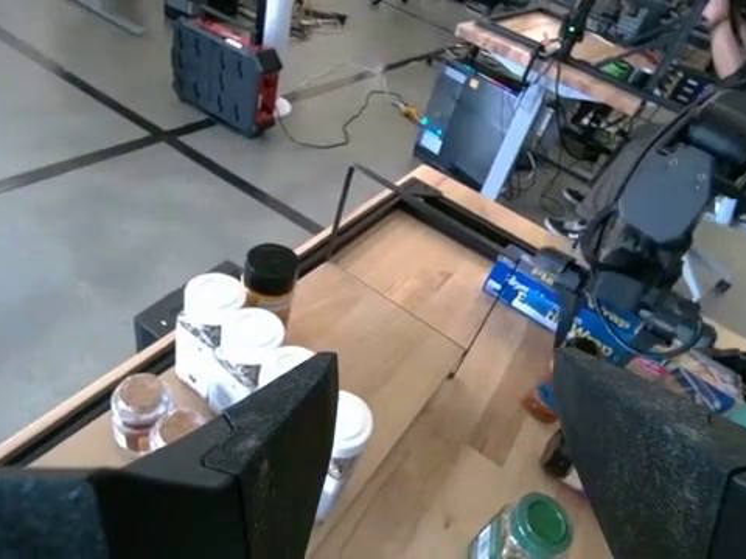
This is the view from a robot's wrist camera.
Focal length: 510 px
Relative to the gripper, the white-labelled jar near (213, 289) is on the left.
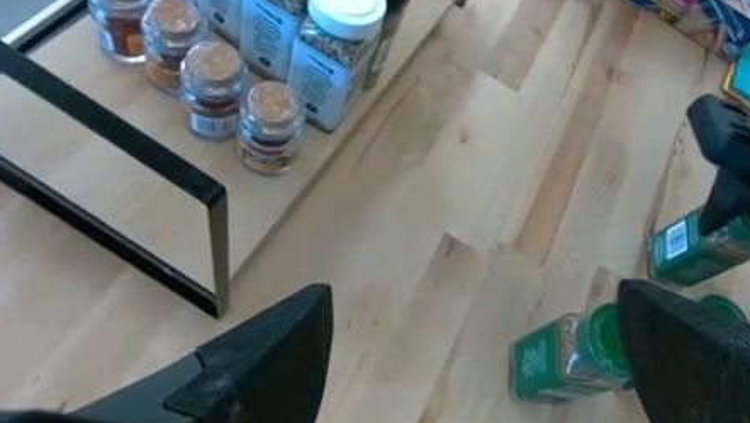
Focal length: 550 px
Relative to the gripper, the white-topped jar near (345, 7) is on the left.
